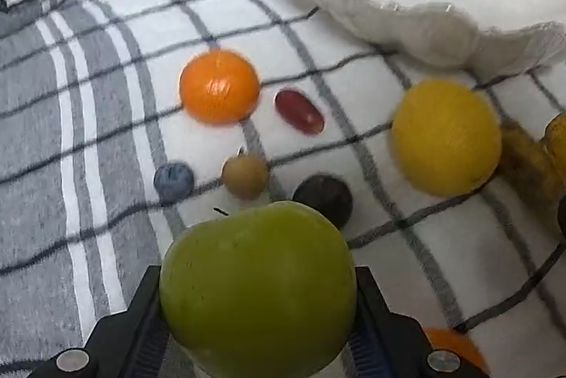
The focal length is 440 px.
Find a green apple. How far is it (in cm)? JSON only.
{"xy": [255, 288], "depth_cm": 8.5}
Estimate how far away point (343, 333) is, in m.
0.092
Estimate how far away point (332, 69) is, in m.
0.286
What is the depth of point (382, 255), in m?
0.203
